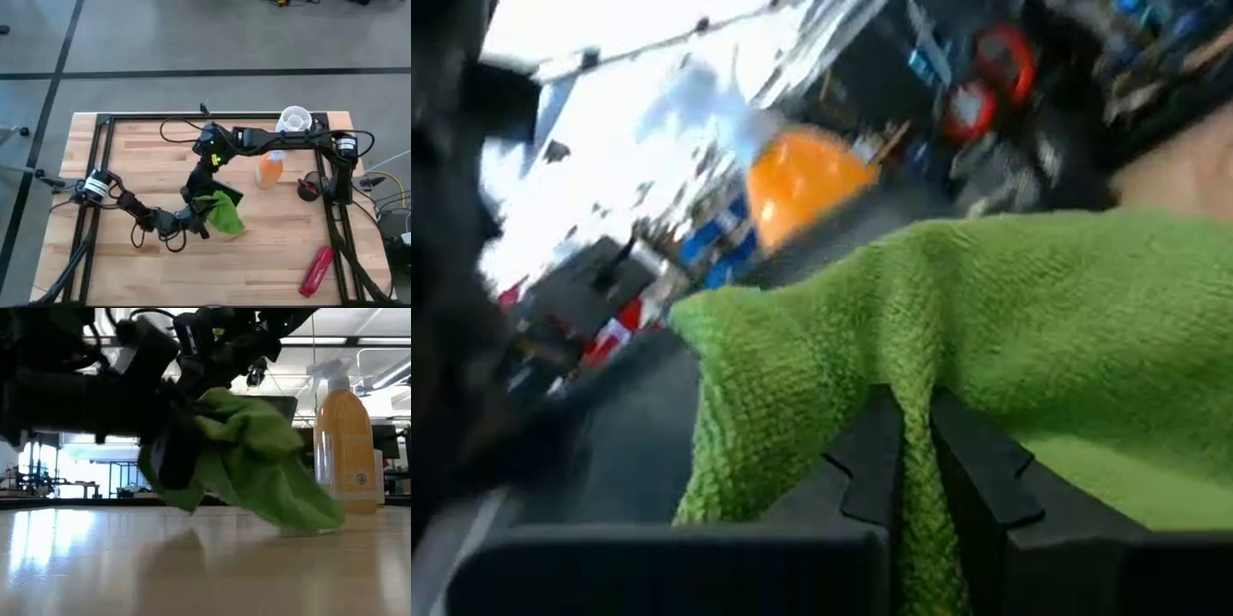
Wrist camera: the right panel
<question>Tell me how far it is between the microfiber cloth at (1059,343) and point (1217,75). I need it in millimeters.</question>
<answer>Somewhere around 404mm.</answer>
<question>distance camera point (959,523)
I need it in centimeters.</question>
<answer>Its depth is about 7.3cm.</answer>
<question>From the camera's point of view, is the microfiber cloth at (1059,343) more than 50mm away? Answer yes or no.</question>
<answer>Yes</answer>
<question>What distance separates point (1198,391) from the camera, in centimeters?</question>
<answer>9.5cm or so.</answer>
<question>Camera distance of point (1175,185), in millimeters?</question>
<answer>Looks like 345mm.</answer>
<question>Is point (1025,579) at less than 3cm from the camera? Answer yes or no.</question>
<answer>No</answer>
